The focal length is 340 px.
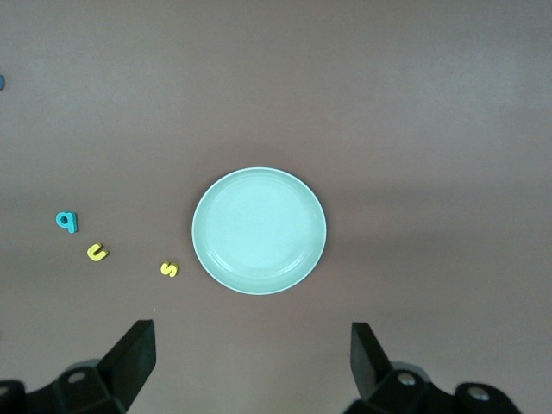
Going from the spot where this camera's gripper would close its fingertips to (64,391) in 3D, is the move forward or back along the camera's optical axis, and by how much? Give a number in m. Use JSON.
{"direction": "back", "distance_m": 0.065}

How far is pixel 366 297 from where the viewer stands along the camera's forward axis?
552 mm

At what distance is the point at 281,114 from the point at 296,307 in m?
0.309

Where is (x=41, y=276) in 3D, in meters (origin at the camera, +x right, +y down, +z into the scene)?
(-0.370, 0.107, 0.518)

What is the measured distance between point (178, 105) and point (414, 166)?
14.09 inches

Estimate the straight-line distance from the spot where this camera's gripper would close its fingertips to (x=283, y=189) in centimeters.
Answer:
34.6

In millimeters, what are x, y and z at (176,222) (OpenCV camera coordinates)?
(-155, 21, 508)

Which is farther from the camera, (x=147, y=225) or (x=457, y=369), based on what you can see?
(x=457, y=369)

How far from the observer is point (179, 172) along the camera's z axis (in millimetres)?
490

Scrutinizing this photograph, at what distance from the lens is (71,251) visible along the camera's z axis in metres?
0.511

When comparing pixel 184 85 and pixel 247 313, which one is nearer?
pixel 184 85

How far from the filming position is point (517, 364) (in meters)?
0.597

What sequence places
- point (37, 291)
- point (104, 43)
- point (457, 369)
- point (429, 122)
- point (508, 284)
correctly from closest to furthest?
point (104, 43), point (429, 122), point (37, 291), point (508, 284), point (457, 369)

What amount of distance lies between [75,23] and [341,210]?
0.448 m

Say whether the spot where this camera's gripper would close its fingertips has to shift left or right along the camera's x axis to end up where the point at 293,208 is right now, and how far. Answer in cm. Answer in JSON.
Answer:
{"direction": "right", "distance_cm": 3.4}

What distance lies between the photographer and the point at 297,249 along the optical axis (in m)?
0.523

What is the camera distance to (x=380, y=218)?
521 mm

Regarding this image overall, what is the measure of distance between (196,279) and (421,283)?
14.50 inches

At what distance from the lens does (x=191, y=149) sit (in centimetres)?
48.3

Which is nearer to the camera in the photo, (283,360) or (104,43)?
(104,43)

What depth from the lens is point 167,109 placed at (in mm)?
468

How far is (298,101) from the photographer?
474mm

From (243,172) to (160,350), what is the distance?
33.7 centimetres

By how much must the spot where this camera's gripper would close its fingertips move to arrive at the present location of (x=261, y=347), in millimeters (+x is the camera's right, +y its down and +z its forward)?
(-17, 177, 403)

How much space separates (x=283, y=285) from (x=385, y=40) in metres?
0.383

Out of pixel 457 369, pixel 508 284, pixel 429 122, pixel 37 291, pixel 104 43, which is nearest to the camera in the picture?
pixel 104 43

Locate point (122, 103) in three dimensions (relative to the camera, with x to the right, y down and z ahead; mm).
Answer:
(-217, -146, 463)
